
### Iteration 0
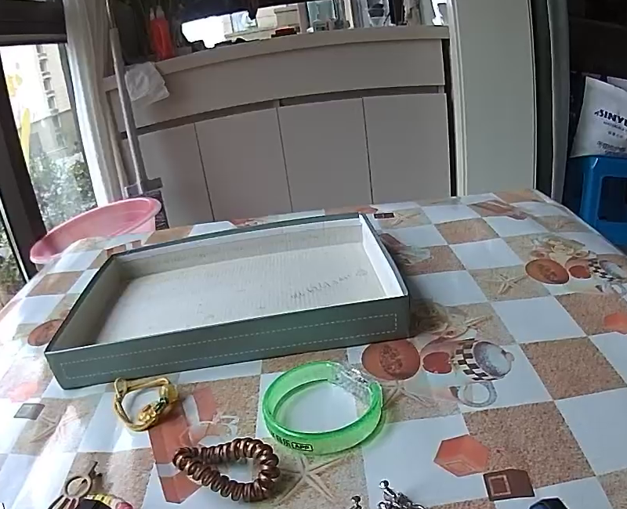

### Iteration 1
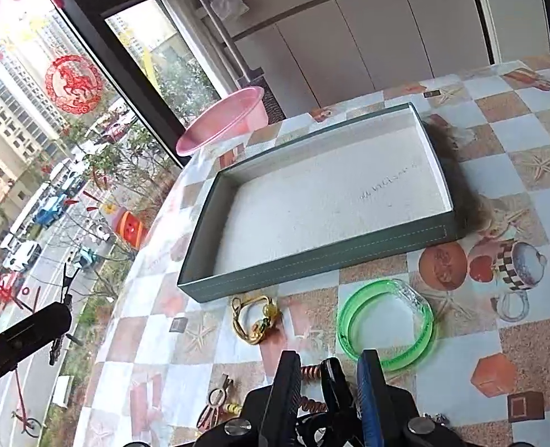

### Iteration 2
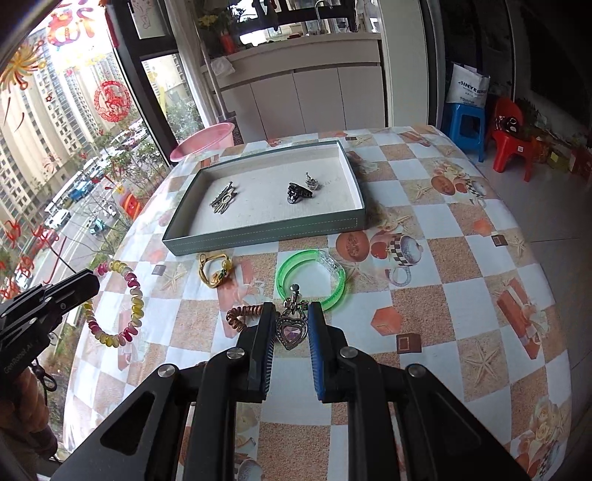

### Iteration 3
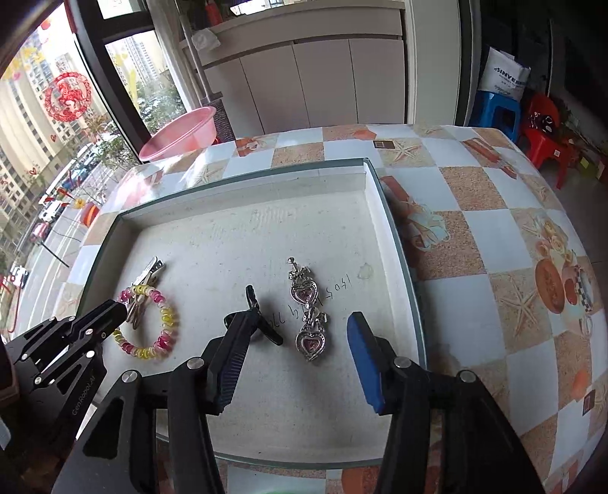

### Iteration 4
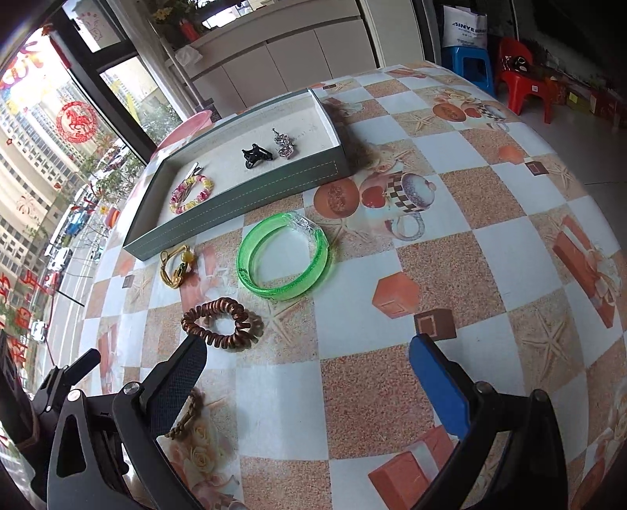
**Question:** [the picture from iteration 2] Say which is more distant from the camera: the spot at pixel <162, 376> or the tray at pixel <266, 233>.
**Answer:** the tray at pixel <266, 233>

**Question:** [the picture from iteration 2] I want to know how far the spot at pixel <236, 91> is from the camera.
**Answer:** 1.22 meters

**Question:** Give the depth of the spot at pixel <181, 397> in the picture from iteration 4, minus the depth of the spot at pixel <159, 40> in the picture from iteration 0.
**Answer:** -1.48 meters

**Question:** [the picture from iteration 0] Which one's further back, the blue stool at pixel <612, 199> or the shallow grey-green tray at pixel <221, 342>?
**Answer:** the blue stool

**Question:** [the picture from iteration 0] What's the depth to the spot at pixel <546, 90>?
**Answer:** 1.41 meters

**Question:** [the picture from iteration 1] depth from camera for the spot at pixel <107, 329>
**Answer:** 0.43 meters

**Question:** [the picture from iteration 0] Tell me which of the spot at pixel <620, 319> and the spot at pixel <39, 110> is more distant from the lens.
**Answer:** the spot at pixel <39, 110>

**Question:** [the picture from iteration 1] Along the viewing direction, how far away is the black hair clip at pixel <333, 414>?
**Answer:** 0.11 meters

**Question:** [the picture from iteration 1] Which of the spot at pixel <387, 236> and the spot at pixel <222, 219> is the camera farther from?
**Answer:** the spot at pixel <222, 219>

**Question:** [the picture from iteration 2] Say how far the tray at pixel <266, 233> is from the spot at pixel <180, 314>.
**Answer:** 0.15 meters

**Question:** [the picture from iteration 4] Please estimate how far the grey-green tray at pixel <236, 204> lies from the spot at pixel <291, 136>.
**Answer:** 0.13 meters

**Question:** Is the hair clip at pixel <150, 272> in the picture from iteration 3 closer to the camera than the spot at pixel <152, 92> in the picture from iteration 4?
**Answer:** yes

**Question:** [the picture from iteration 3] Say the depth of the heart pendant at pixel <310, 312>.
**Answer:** 0.15 meters

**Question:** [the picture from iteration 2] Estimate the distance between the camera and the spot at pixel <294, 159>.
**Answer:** 0.42 meters

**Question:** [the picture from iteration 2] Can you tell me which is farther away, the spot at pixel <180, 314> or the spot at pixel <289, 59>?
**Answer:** the spot at pixel <289, 59>

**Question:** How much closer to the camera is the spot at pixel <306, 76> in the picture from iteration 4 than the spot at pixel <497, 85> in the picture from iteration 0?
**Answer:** 0.31 meters

